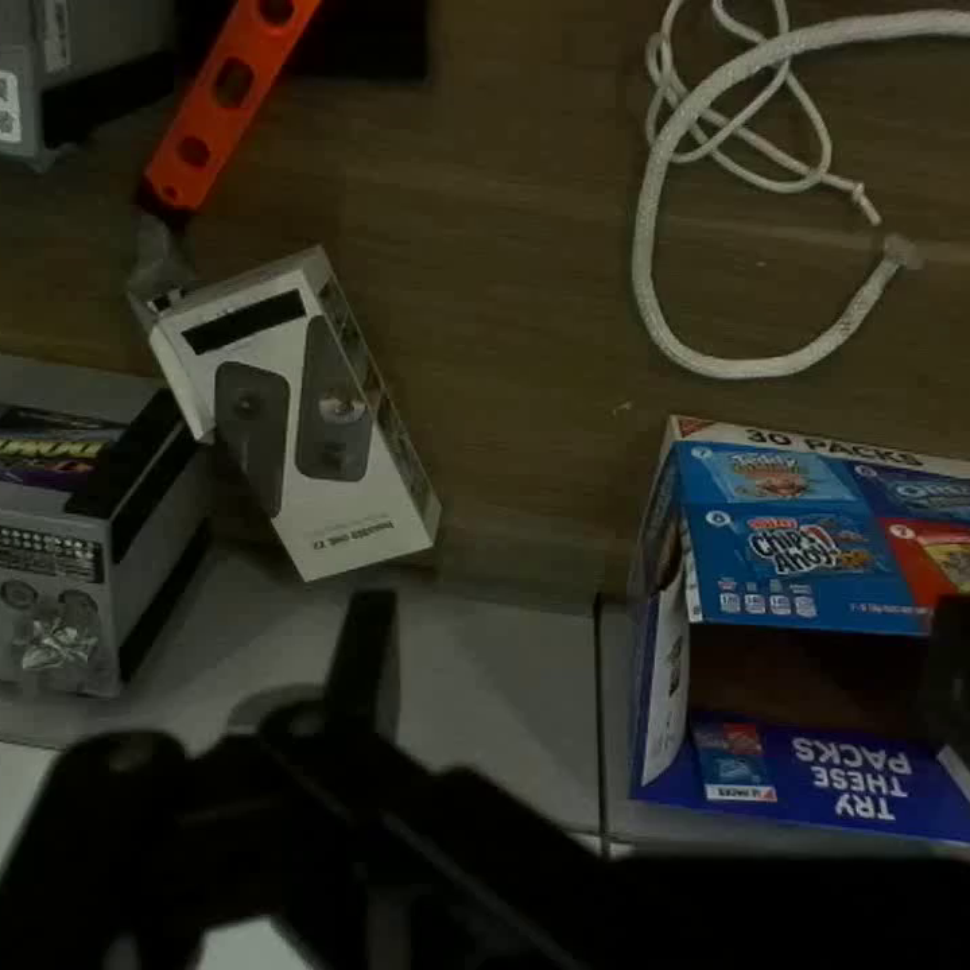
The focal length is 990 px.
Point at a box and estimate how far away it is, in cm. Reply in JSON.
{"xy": [814, 534], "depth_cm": 60.8}
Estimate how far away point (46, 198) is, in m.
0.699
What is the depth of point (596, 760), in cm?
70.3
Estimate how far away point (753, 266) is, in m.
0.683
